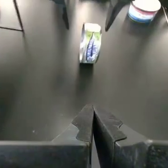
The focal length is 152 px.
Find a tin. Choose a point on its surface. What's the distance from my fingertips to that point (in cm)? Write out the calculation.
Where the fingertips would meet: pixel (93, 111), depth ≈ 11.0 cm
Tin: pixel (90, 43), depth ≈ 29.3 cm
Forward = object depth − fingertip depth = 29.3 − 11.0 = 18.3 cm
Right of the fingertips ≈ 1.0 cm
Down from the fingertips ≈ -10.1 cm
Straight-line distance = √(forward² + right² + down²) = √(18.3² + 1.0² + (-10.1)²) = 20.9 cm
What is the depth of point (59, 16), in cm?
44.4
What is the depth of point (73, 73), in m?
0.342
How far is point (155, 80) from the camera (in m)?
0.351
